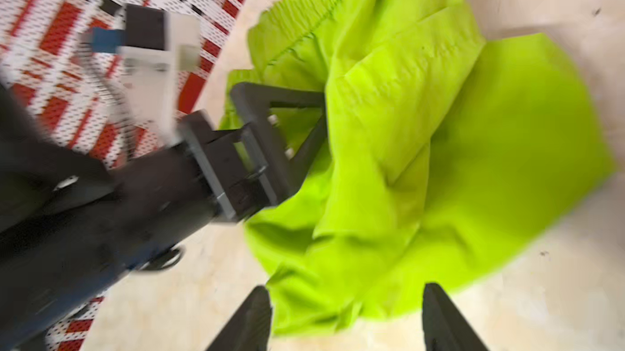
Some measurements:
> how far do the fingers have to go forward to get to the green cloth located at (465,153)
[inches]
It's 4.4 in.
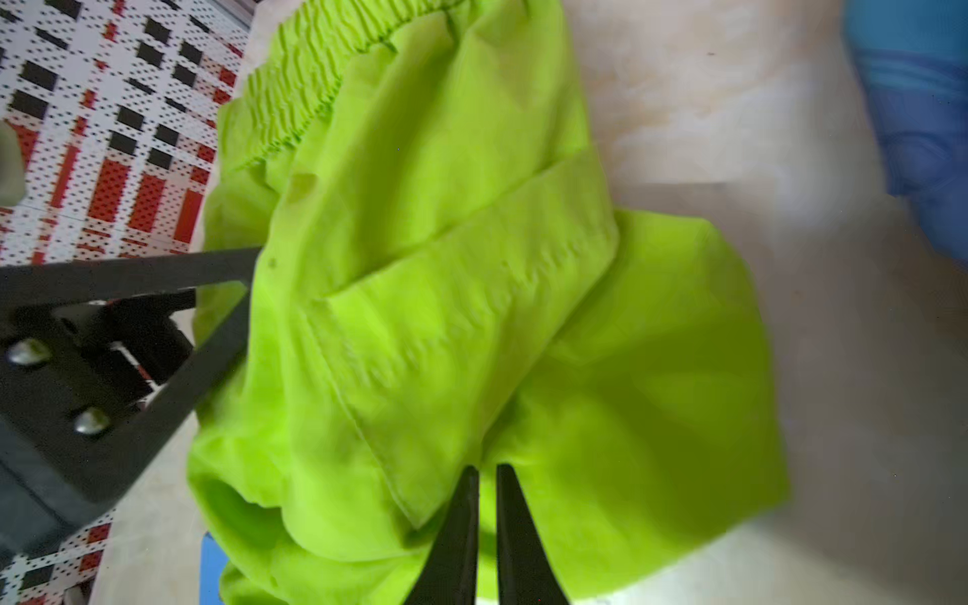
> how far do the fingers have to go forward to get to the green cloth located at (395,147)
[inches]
It's 2.4 in.
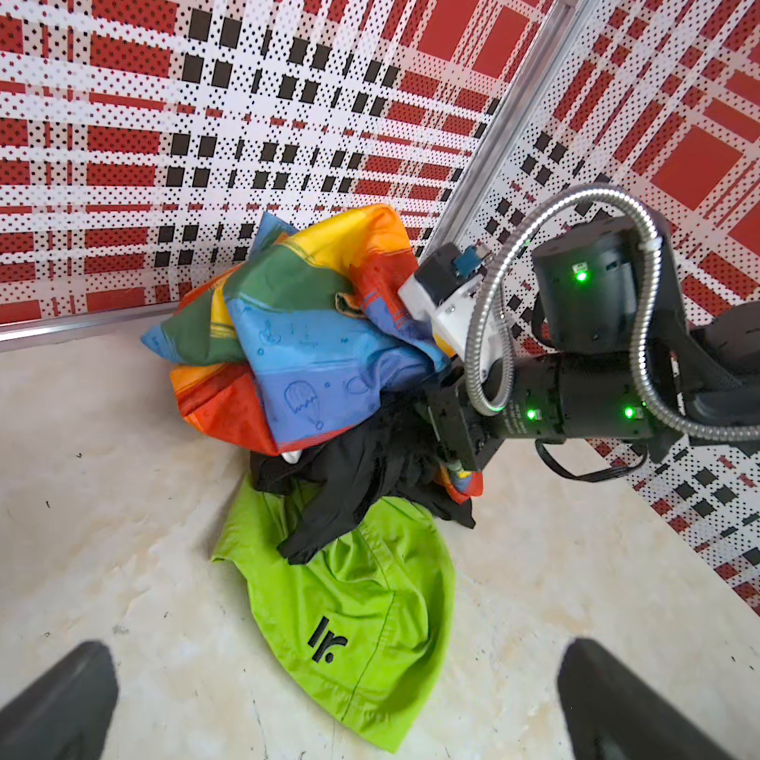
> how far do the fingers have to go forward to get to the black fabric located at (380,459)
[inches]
It's 9.7 in.
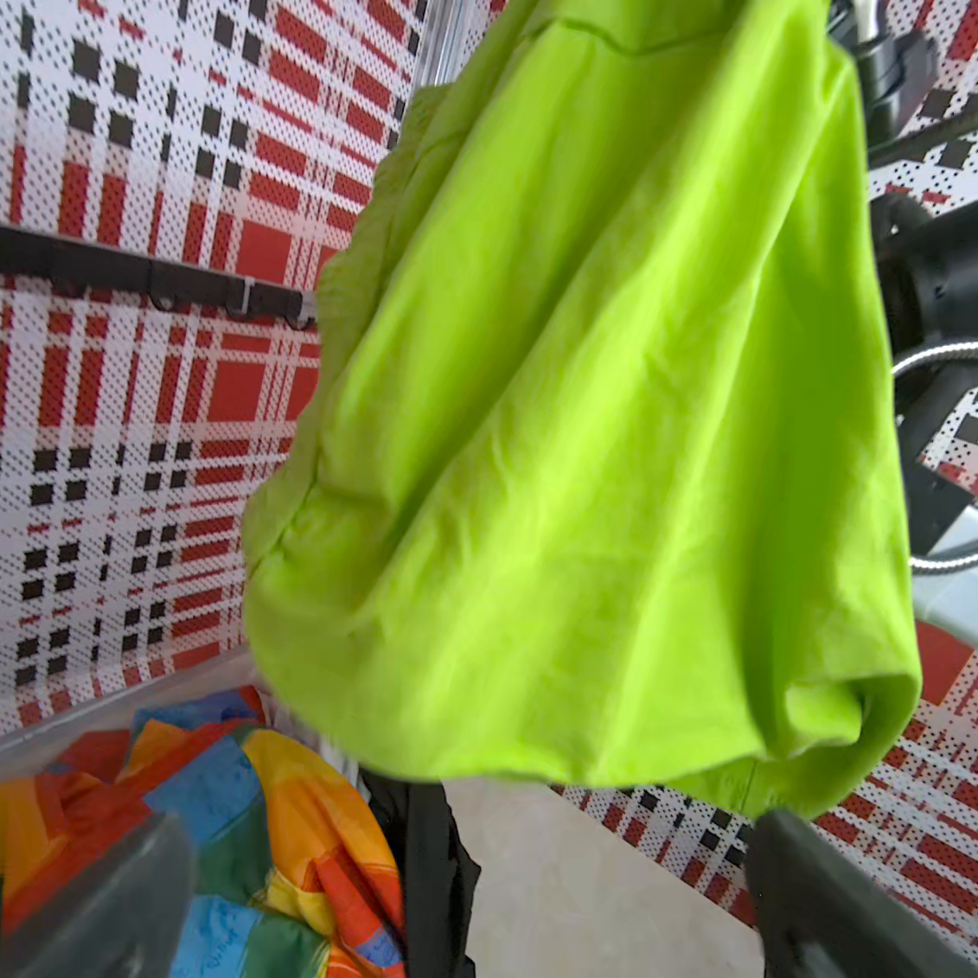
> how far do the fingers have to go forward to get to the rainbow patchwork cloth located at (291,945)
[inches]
It's 6.6 in.
